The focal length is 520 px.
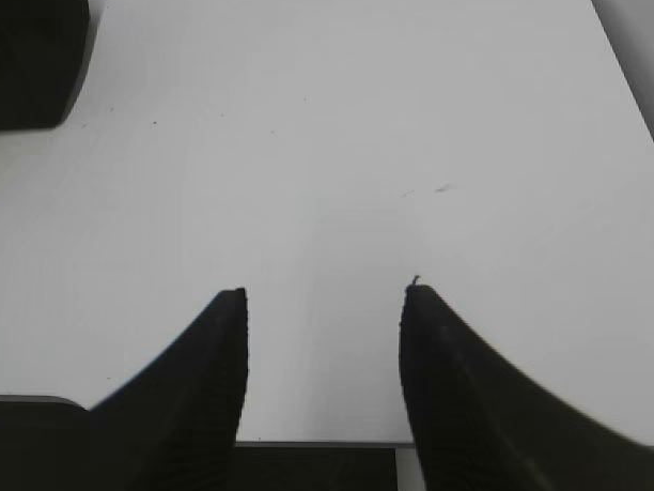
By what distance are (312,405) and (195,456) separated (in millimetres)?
234

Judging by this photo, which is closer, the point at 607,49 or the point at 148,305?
the point at 148,305

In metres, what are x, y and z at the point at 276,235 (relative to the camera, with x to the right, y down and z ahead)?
(-0.035, -0.007, 0.360)

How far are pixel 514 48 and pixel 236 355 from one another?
43.9 cm

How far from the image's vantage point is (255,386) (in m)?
0.308

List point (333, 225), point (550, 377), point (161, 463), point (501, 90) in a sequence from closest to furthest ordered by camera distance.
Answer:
point (161, 463), point (550, 377), point (333, 225), point (501, 90)

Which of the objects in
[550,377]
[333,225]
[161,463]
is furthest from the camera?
[333,225]

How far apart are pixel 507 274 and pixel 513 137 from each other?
4.79 inches

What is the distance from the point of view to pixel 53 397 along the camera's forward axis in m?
0.306

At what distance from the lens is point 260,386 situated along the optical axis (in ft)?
1.012

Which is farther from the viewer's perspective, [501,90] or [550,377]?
[501,90]

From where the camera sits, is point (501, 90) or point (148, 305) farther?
point (501, 90)

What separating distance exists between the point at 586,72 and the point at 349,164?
0.224 metres

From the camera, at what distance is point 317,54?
0.456m

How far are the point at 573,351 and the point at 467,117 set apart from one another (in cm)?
19.5

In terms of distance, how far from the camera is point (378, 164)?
39.2cm

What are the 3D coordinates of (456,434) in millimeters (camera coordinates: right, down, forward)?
(20, 29, 83)

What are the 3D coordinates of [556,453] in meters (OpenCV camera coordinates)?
(0.027, 0.024, 0.063)

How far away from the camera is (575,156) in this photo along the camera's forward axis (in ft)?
1.288

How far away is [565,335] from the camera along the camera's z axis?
0.322 meters

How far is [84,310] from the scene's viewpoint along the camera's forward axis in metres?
0.335

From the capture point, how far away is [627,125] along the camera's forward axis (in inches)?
16.04

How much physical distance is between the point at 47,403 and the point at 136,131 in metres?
0.211
